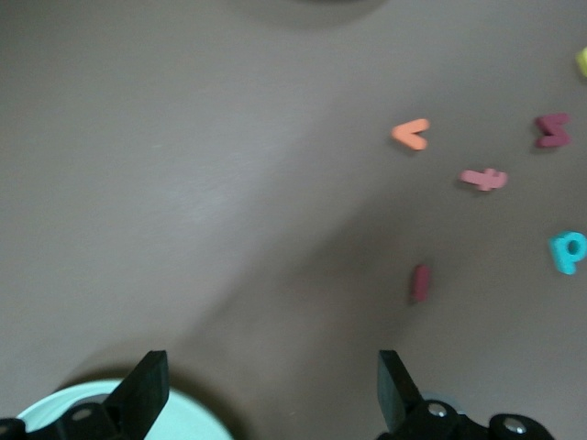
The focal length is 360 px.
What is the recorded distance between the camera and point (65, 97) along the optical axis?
25.3 cm

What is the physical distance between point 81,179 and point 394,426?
0.848ft

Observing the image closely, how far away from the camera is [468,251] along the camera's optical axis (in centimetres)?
27.9

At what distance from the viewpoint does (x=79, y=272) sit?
0.266m

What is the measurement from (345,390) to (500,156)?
0.222 m

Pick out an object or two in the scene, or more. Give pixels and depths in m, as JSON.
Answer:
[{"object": "green plate", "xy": [183, 418], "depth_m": 0.269}]

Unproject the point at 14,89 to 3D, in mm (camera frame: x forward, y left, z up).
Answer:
(251, 201, 96)

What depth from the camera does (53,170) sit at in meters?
0.258

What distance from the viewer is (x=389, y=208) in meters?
0.273

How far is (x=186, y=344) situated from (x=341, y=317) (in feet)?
0.402

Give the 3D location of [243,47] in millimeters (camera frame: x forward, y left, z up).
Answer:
(256, 38, 128)

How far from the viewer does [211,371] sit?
278mm

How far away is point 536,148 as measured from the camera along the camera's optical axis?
273mm

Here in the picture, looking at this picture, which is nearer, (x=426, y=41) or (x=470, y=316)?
(x=426, y=41)

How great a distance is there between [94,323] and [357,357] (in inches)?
8.14

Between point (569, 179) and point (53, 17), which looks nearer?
point (53, 17)

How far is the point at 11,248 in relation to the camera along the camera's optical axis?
0.860 feet
